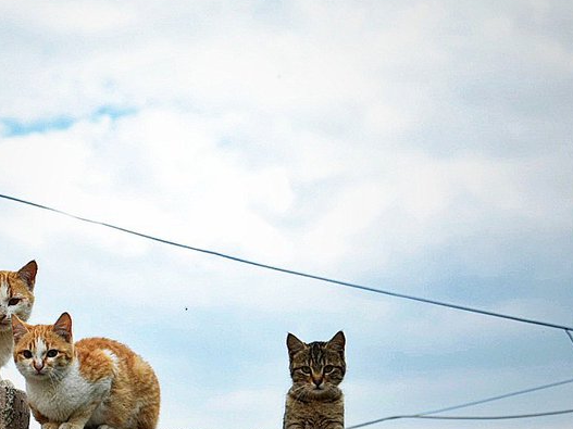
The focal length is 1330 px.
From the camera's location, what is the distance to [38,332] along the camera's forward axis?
13.4ft

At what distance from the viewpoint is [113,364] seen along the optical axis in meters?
4.26

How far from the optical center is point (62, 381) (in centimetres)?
413

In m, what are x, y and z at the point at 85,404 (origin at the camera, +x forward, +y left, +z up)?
(4.18, 0.64, -0.60)

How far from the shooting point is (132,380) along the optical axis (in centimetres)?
437

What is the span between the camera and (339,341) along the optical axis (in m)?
4.46

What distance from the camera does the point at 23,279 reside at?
4459 mm

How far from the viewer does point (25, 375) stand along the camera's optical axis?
162 inches

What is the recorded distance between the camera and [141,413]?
4411 millimetres

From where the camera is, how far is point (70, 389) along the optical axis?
414 cm

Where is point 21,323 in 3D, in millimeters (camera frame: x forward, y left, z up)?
(4193, 848, -348)
